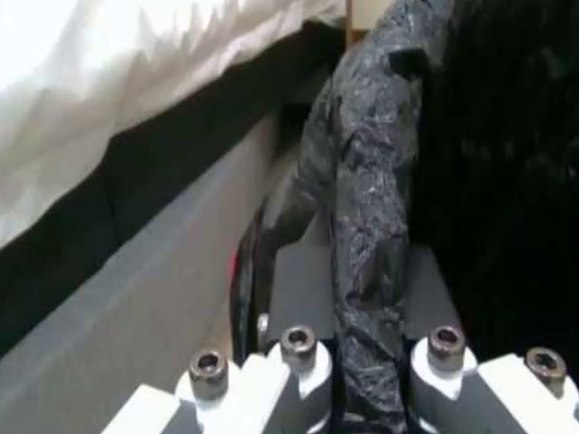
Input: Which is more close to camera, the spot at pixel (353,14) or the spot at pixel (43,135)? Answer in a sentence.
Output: Checking the spot at pixel (353,14) against the spot at pixel (43,135), the one with less depth is the spot at pixel (43,135).
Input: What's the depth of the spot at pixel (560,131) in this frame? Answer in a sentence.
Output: From where the picture was taken, the spot at pixel (560,131) is about 182 millimeters away.
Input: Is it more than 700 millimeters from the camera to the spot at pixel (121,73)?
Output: no
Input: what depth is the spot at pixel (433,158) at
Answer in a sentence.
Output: The depth at the spot at pixel (433,158) is 169 millimeters.
